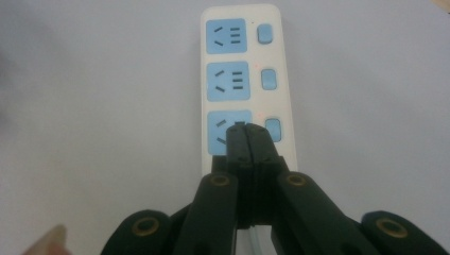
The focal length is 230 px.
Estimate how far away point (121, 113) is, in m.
0.215
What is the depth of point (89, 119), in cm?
21.5
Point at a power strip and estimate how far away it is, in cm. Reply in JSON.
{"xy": [245, 98], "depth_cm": 18.4}
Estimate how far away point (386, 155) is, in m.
0.199
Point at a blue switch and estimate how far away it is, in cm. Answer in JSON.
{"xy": [264, 28], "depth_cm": 19.8}
